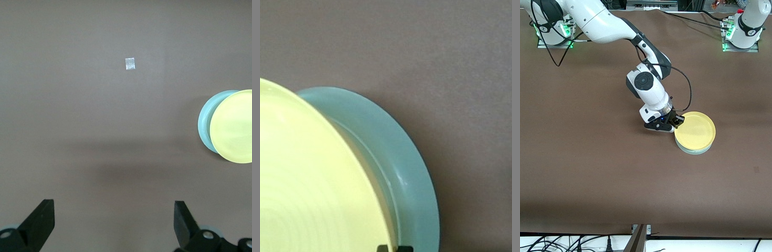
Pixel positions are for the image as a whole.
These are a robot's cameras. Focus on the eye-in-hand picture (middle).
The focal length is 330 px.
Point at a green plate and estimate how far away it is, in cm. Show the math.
Location: (409, 188)
Endpoints: (335, 87), (438, 246)
Size in the image = √((438 − 335)² + (246 − 87)²) = 189 px
Physical size ≈ 12.8 cm
Depth = focal length × physical size / size in the image = 330 × 12.8 / 189 = 22.3 cm
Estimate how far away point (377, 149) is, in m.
0.21
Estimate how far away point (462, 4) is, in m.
0.19
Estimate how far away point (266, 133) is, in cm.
19.7
